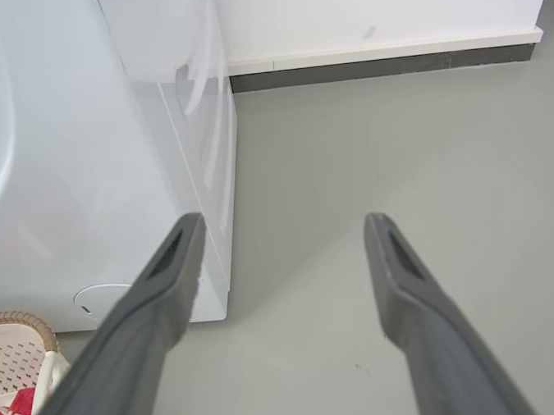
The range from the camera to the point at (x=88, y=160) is 31.4 cm.
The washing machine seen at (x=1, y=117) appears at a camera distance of 29.7 cm.
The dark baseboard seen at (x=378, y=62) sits 89.6 cm from the camera.
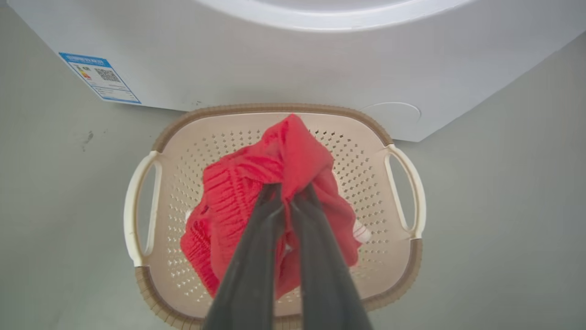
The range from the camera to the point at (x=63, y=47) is 27.9 cm.
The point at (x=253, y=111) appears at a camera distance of 29.7 cm.
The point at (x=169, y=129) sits 25.8 cm from the camera.
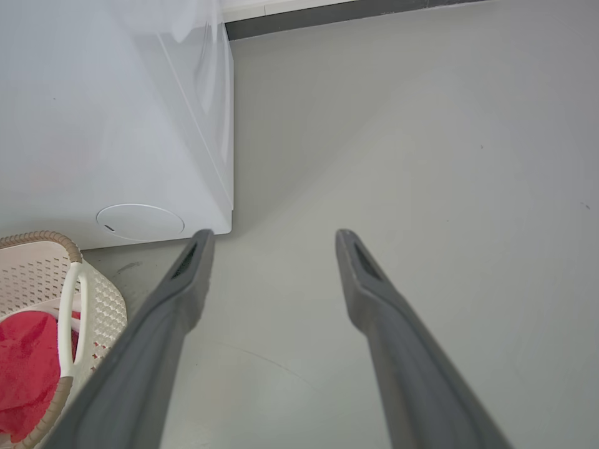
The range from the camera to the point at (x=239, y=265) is 46.9 cm.
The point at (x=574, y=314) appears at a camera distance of 41.6 cm.
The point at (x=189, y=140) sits 31.1 cm from the camera.
